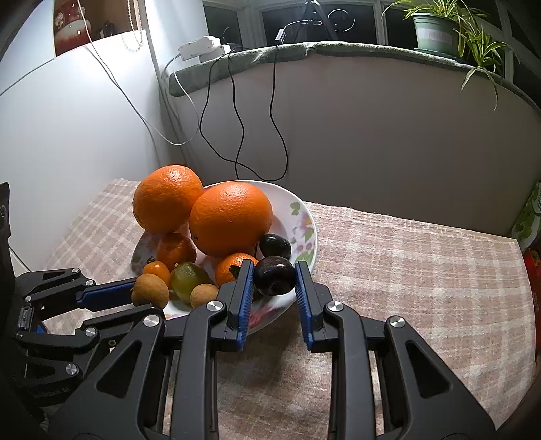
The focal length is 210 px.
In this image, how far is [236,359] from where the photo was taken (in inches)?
4.98

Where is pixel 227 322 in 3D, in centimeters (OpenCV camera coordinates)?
(-1.8, 4.4, 7.4)

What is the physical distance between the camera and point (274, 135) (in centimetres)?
49.7

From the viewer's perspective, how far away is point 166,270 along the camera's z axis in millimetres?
155

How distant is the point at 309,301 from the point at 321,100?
0.434 metres

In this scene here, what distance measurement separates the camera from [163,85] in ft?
1.636

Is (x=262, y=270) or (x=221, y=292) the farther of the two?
(x=262, y=270)

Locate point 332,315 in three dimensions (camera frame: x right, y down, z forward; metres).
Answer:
(0.024, 0.041, 0.074)

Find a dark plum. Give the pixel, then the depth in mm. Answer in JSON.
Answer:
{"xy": [274, 274], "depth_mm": 112}

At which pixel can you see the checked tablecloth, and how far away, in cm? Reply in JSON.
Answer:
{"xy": [406, 257], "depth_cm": 16.7}

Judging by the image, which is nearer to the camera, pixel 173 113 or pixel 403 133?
pixel 403 133

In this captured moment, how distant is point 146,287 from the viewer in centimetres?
10.8

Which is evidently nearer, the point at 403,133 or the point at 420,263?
the point at 420,263

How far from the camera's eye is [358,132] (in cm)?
41.6

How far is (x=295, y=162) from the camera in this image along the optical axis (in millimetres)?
534

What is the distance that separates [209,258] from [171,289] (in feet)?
0.151

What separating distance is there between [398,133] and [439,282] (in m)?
0.359

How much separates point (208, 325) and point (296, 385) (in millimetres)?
95

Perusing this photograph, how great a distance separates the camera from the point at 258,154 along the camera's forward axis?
548mm
